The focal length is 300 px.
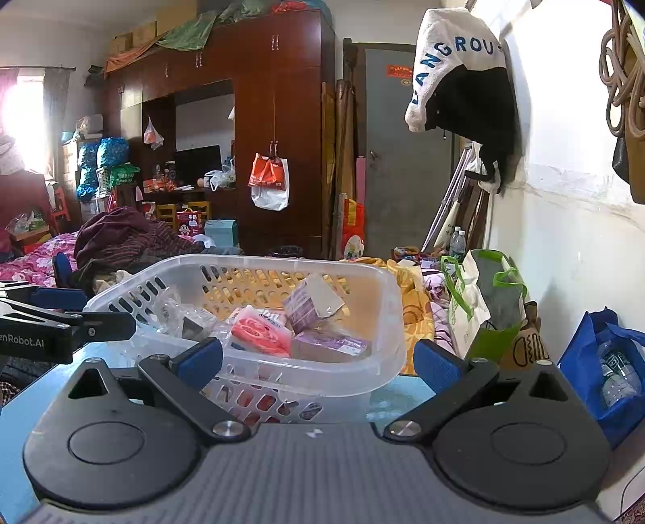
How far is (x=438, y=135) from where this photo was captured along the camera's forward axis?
7.497ft

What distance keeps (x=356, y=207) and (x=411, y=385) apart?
2308 millimetres

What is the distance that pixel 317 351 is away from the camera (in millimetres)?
251

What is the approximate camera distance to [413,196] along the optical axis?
8.224 feet

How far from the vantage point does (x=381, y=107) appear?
90.13 inches

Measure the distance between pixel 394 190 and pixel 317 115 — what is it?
0.926m

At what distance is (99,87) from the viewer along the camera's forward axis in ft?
7.996

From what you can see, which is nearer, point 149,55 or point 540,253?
point 540,253

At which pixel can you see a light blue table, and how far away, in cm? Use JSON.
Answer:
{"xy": [398, 393], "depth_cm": 30.4}

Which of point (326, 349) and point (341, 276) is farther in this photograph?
point (341, 276)

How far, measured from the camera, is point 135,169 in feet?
8.594

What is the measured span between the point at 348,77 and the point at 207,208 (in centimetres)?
180.7

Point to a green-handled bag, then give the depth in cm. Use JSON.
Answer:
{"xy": [488, 310], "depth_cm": 60.6}

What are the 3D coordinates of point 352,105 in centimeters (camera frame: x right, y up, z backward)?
(29.7, 147.5, -242.9)

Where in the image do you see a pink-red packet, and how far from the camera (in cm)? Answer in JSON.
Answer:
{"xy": [262, 330], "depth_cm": 27.2}

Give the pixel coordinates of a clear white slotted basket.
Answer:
[386, 306]

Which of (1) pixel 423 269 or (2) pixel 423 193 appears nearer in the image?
(1) pixel 423 269

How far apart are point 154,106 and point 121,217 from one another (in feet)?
7.143

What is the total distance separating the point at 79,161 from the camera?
2.367m

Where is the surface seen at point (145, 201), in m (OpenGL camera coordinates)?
(-1.822, 0.706, -2.731)

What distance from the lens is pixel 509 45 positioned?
81.3 centimetres

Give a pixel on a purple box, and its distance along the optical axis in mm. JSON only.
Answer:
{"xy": [310, 308], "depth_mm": 278}
